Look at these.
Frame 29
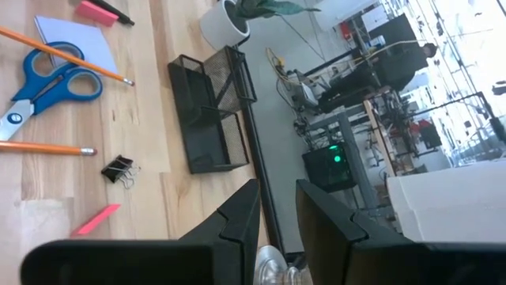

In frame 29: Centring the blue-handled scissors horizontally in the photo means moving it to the right.
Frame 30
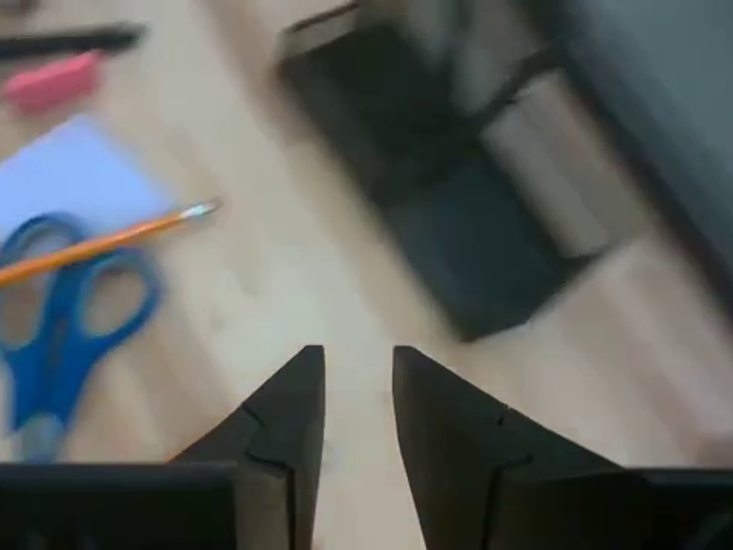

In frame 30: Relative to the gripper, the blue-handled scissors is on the left.
